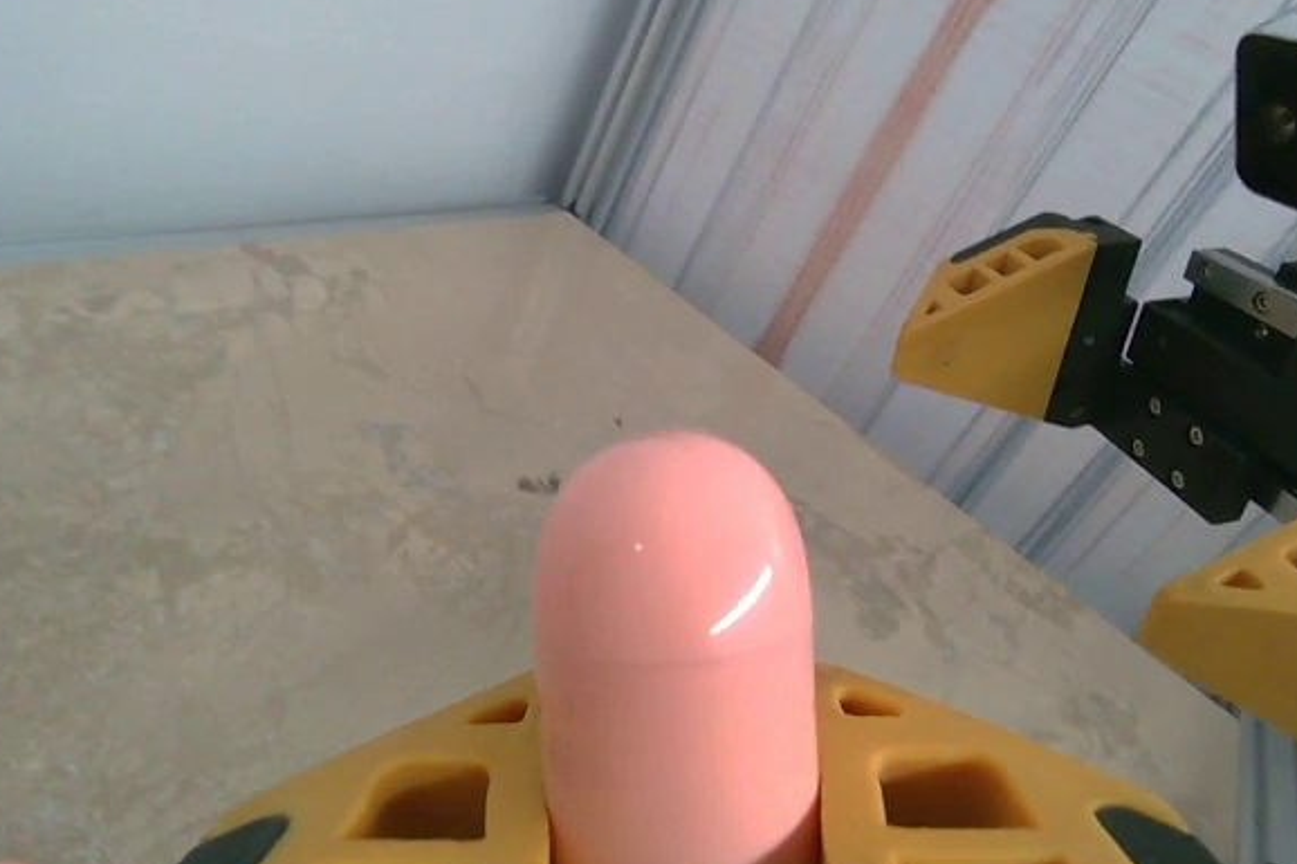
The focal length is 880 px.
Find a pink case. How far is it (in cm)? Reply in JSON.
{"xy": [672, 584], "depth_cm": 5.8}
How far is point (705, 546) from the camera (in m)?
0.060
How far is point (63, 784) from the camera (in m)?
0.288
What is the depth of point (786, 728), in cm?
6.1
